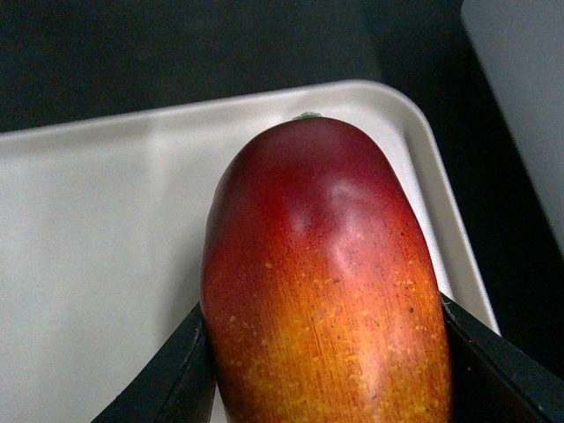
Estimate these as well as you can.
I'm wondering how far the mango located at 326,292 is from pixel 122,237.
The real-world distance between pixel 122,237 and the mango located at 326,292 is approximately 12.0 cm.
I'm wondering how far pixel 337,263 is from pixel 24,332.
The real-world distance between pixel 24,332 and pixel 337,263 is approximately 14.6 cm.
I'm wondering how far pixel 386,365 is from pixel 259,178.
The real-world distance between pixel 259,178 and pixel 386,365 is approximately 4.8 cm.
